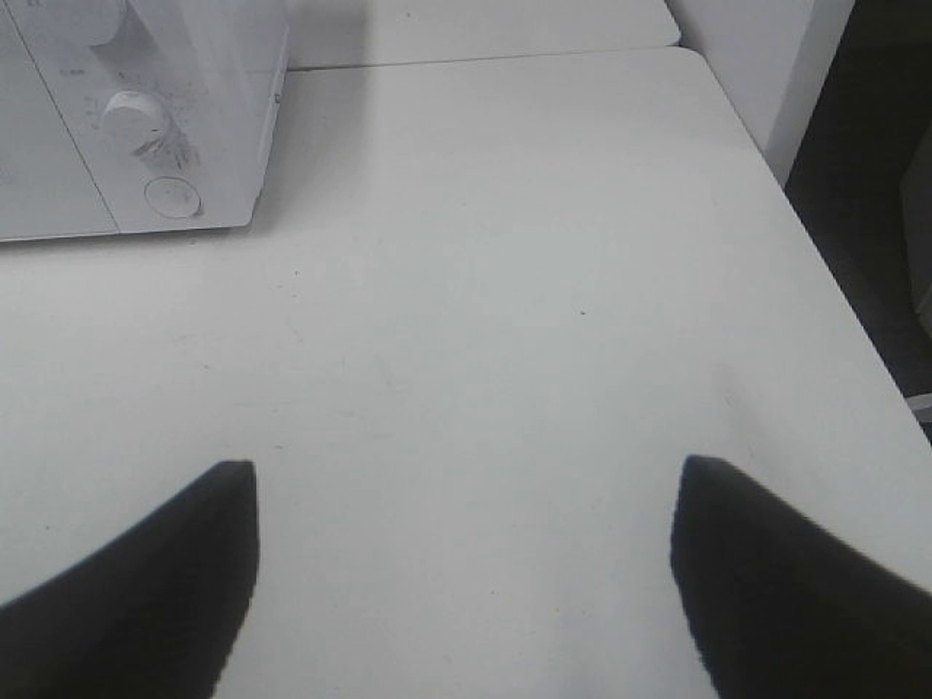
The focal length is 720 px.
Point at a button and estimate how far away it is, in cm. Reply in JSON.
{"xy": [172, 197], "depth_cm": 49.9}
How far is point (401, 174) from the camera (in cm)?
58.3
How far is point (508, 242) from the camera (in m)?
0.525
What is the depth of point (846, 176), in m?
1.651
